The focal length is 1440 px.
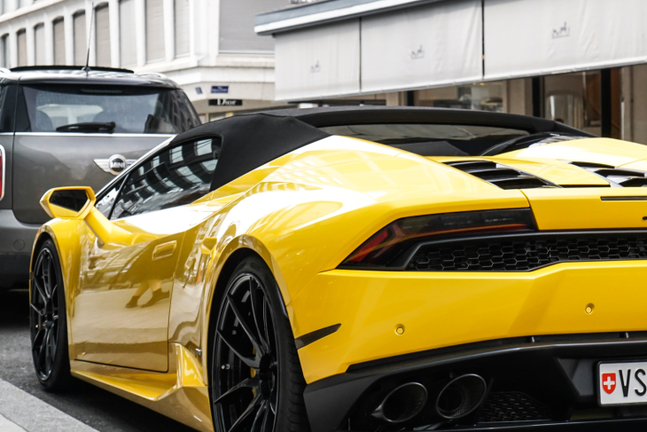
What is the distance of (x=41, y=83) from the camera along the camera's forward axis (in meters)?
9.73

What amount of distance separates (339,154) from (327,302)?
77 cm

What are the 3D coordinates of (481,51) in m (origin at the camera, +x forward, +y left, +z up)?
(25.45, -2.81, 2.93)

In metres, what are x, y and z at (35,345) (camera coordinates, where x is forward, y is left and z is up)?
(7.09, 1.39, -0.62)

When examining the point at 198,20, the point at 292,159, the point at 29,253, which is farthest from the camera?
the point at 198,20

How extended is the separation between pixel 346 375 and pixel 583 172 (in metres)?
1.04

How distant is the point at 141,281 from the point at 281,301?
4.49 ft

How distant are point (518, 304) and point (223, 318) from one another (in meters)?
1.11

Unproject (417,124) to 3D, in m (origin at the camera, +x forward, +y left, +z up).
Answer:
(5.27, -0.34, 0.33)

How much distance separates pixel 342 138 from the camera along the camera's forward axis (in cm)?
484

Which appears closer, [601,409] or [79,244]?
[601,409]

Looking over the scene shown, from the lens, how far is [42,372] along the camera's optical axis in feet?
22.9

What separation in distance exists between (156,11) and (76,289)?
40731 millimetres

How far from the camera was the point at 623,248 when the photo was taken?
413 centimetres

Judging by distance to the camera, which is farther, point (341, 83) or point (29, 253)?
point (341, 83)

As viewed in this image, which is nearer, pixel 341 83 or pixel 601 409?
pixel 601 409

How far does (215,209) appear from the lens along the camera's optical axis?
4.96 metres

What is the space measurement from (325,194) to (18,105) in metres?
5.68

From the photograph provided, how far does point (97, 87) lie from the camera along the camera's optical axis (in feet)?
32.1

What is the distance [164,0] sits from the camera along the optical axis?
45307 mm

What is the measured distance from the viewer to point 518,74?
24470 mm

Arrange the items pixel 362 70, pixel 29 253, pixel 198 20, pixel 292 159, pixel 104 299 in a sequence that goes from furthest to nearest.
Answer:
pixel 198 20 > pixel 362 70 > pixel 29 253 > pixel 104 299 > pixel 292 159

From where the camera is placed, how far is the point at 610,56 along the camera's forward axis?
2193cm
